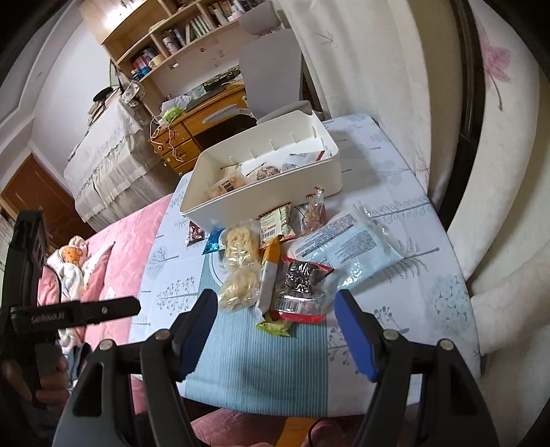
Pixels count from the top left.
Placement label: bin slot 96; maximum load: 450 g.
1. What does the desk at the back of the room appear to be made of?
The desk appears to be made of wood.
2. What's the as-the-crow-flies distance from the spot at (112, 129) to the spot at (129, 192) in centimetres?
60.2 cm
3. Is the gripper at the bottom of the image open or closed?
The gripper is open.
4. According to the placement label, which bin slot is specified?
The label specifies bin slot 96.
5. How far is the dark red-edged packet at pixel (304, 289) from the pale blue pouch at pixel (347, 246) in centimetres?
8.1 cm
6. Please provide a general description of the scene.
A table with a patterned covering holds a white bin and a loose group of packaged items in front of it. Behind the table are a wooden desk with a grey chair and shelves of books, with pale curtains on the right and pink bedding on the left. Black gripper parts are visible along the lower edge of the image.
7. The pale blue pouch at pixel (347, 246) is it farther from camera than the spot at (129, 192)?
no
